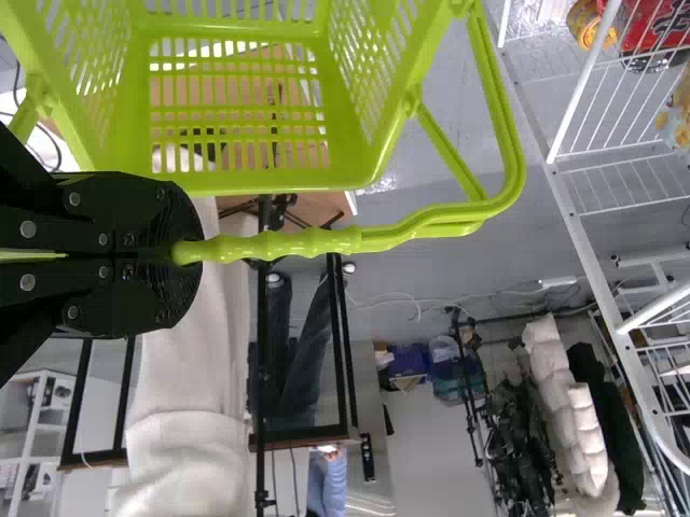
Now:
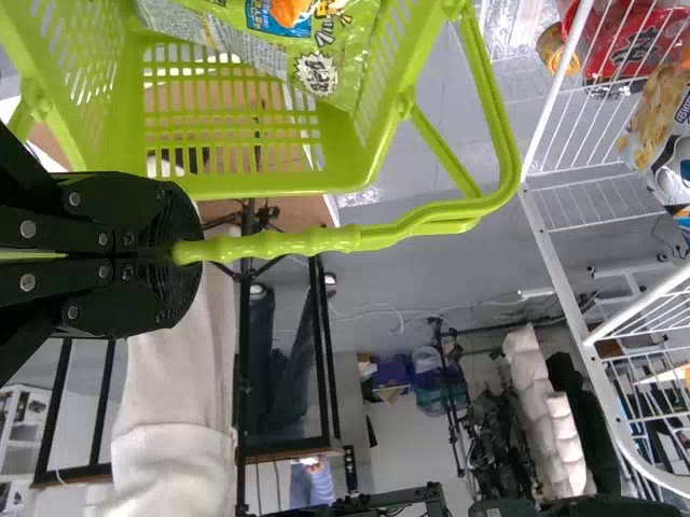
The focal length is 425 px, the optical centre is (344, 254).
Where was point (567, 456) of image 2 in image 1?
[589, 447]
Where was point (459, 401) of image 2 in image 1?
[477, 390]
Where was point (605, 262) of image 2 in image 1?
[633, 250]
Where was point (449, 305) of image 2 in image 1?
[467, 294]
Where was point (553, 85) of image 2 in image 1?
[588, 57]
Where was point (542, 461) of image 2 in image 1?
[563, 452]
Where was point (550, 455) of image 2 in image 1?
[571, 446]
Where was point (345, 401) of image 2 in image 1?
[362, 389]
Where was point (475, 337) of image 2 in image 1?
[494, 327]
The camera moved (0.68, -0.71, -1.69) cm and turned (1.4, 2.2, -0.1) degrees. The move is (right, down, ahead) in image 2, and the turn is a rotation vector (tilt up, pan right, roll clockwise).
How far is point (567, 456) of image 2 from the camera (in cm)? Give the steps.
In image 1: (589, 447)
Lens distortion: small
Corrected for the turn = (589, 447) rotated by (-1.4, -2.2, 0.1) degrees = (570, 456)
Parallax in x = 570 - 567 = 3 px, too small to triangulate
Estimated depth ~ 248.7 cm
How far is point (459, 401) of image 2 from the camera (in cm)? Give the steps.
In image 1: (477, 390)
Lens distortion: small
Corrected for the turn = (477, 390) rotated by (-1.4, -2.2, 0.1) degrees = (460, 400)
Parallax in x = 460 - 459 = 1 px, too small to triangulate
Estimated depth ~ 312.1 cm
